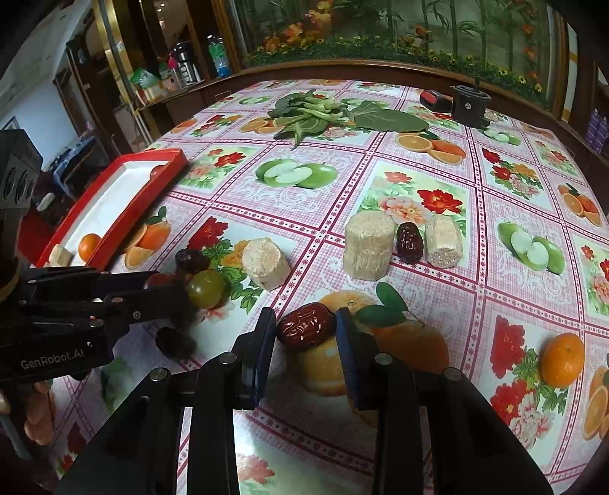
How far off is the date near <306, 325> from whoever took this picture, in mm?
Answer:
Somewhere near 111 millimeters.
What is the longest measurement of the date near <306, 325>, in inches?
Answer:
It's 1.2 inches long.
